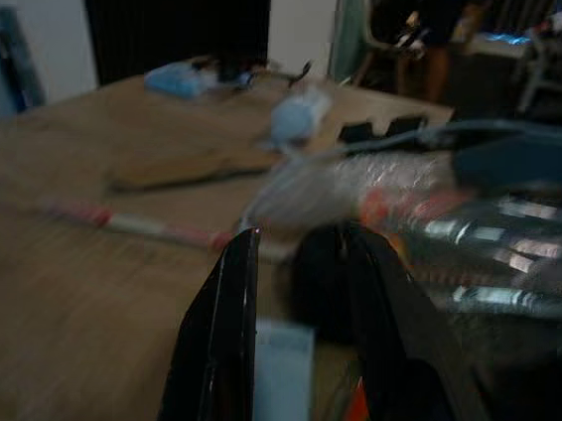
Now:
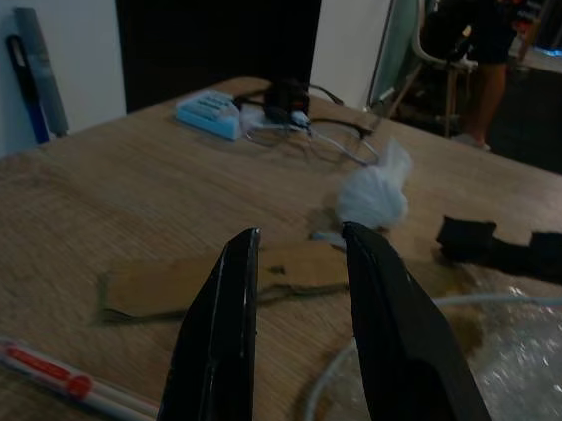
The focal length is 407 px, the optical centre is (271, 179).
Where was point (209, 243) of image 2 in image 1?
[179, 154]
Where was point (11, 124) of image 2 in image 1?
[0, 112]
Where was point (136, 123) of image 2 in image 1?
[112, 91]
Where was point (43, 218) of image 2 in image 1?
[56, 147]
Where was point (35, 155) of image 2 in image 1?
[37, 114]
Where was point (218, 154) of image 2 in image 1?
[183, 106]
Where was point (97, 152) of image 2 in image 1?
[88, 109]
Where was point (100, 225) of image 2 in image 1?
[99, 149]
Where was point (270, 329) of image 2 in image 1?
[223, 192]
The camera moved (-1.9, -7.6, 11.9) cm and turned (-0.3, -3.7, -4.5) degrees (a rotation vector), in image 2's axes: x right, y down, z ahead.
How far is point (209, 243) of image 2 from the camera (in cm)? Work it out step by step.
Match in image 1: (179, 154)
Lens distortion: small
With the camera's turn undone = (179, 154) rotated by (0.3, 3.7, 4.5) degrees = (208, 146)
Shift in y = 146 - 243 = -97 px
Pixels from centre = 146 - 179 = -33 px
Depth = (focal length * move down - pixels from centre * move ahead) / shift = (407 * (-7.6) - (-33) * 11.9) / (-97) = (-3093.2 - (-392.7)) / (-97) = -2700.5 / (-97) = 27.8 cm
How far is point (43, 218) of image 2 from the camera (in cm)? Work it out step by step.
Match in image 1: (56, 147)
Lens distortion: small
With the camera's turn undone = (56, 147) rotated by (0.3, 3.7, 4.5) degrees = (92, 131)
Shift in y = 131 - 218 = -87 px
Pixels from centre = 131 - 179 = -48 px
Depth = (focal length * move down - pixels from centre * move ahead) / shift = (407 * (-7.6) - (-48) * 11.9) / (-87) = (-3093.2 - (-571.2)) / (-87) = -2522 / (-87) = 29.0 cm
